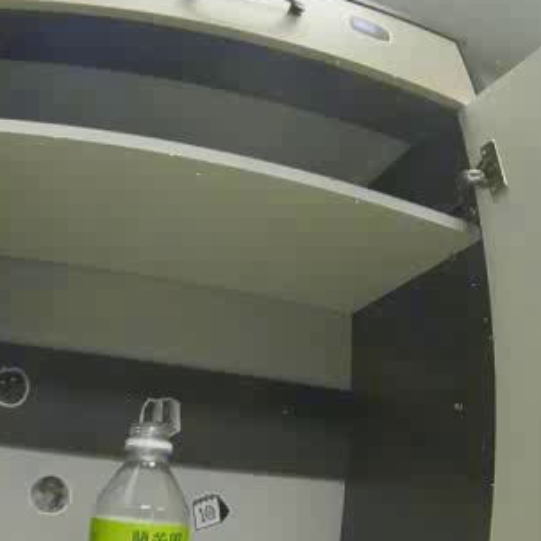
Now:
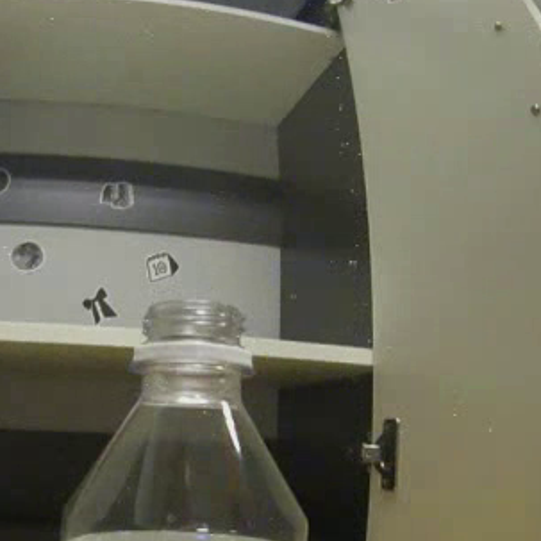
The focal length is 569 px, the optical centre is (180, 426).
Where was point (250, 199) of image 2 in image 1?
[317, 420]
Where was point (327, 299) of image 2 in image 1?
out of view
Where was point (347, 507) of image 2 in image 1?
out of view
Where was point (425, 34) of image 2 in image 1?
out of view
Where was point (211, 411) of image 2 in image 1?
moved
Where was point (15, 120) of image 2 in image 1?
[33, 295]
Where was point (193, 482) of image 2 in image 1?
moved
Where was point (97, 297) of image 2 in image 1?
out of view
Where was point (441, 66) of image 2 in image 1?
out of view
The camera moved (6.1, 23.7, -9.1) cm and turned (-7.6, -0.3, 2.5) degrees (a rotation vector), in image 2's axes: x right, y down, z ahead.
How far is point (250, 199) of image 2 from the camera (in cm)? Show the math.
Same point in image 1: (317, 420)
Lens distortion: too large to triangulate
Depth ≈ 69.3 cm
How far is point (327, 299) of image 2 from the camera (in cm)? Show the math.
Same point in image 1: out of view, so can't triangulate
Depth ≈ 56.8 cm
